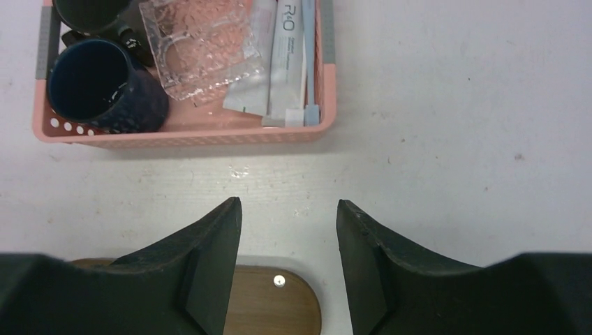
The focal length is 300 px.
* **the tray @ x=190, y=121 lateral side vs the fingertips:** left
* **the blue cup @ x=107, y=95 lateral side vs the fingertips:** left
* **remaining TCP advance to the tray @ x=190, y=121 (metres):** 0.197
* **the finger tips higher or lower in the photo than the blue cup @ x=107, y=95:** lower
